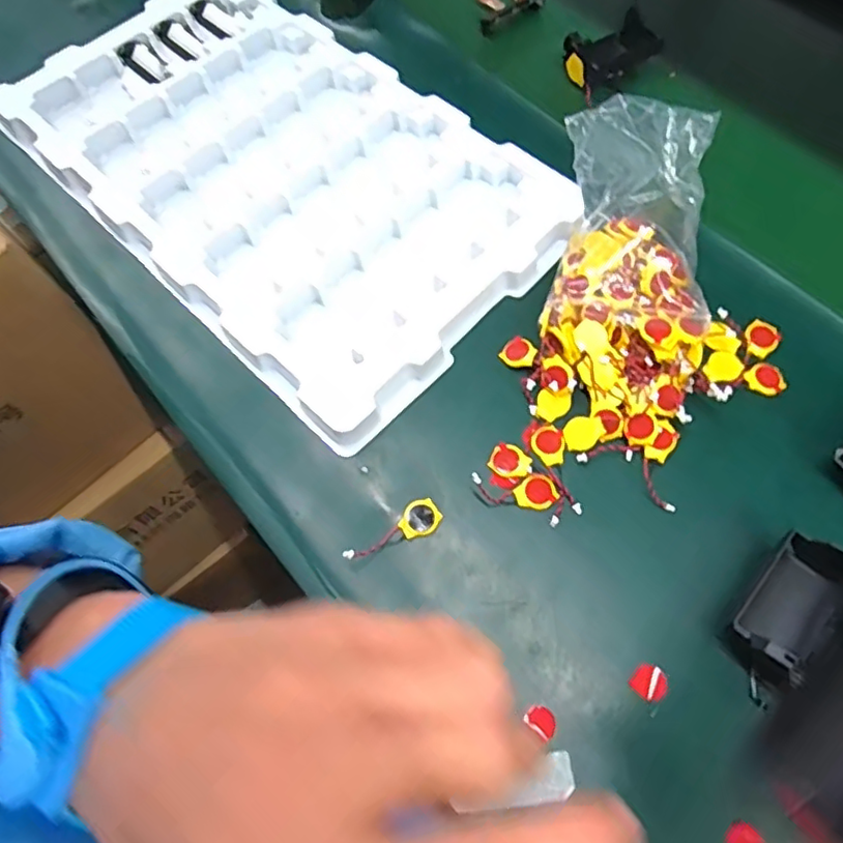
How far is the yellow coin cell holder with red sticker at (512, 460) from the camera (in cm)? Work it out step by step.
Edge pixels: (487, 462), (532, 462)
Real size ≈ 2.7 cm
Apparent size = 532 - 487 = 45 px
Focal length ≈ 620 px
Distance = focal length * real size / apparent size = 620 * 2.7 / 45 = 37.2 cm
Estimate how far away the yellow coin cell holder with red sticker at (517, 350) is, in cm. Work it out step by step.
Edge pixels: (504, 344), (533, 364)
Real size ≈ 2.2 cm
Apparent size = sqrt((533 - 504)^2 + (364 - 344)^2) = 35 px
Distance = focal length * real size / apparent size = 620 * 2.2 / 35 = 39.0 cm
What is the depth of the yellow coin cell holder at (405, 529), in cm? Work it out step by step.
Edge pixels: (347, 560), (431, 498)
Real size ≈ 5.9 cm
Apparent size = sqrt((431 - 347)^2 + (560 - 498)^2) = 104 px
Distance = focal length * real size / apparent size = 620 * 5.9 / 104 = 35.2 cm
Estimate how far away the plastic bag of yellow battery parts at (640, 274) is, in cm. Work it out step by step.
Edge pixels: (652, 99), (612, 408)
Real size ≈ 19.9 cm
Apparent size = sqrt((652 - 612)^2 + (408 - 99)^2) = 312 px
Distance = focal length * real size / apparent size = 620 * 19.9 / 312 = 39.5 cm
